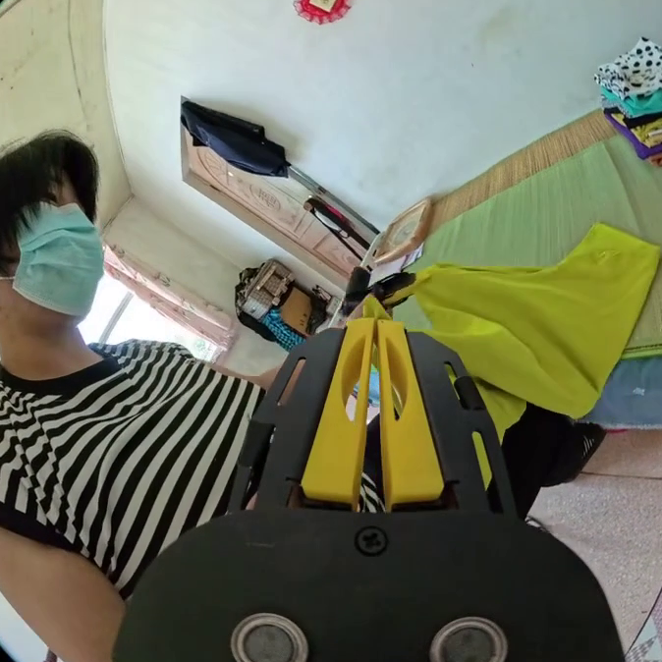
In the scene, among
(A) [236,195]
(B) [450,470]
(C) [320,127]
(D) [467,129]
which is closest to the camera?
(B) [450,470]

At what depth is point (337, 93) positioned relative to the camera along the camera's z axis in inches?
41.55

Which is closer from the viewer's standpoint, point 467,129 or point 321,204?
point 467,129

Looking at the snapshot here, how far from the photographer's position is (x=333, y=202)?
1.77 m

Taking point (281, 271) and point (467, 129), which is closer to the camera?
point (467, 129)

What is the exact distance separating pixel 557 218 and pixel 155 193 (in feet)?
12.50

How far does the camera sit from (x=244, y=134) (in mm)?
1433

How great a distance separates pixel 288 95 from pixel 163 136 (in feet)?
4.68

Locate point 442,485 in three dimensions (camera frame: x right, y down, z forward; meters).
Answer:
(0.026, 0.038, 0.056)

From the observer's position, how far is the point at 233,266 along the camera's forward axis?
352.3 centimetres

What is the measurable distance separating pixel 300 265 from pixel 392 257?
155.7 centimetres

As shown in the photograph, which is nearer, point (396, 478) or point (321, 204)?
point (396, 478)

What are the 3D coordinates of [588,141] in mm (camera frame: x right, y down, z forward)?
(838, -652, 512)

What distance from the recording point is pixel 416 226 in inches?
50.18

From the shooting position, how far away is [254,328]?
3.30 meters

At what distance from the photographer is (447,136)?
1009 mm

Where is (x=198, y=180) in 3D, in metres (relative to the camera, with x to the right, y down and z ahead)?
(-1.329, -1.432, 2.306)

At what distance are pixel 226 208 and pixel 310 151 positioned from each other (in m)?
1.32

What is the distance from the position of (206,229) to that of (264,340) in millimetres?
1549

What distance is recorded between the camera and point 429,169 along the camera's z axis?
122.3cm

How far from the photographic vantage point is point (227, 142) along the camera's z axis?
144.0 cm

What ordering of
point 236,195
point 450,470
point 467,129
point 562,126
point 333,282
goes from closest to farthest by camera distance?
point 450,470
point 562,126
point 467,129
point 236,195
point 333,282

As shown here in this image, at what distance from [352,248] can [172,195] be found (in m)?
2.29
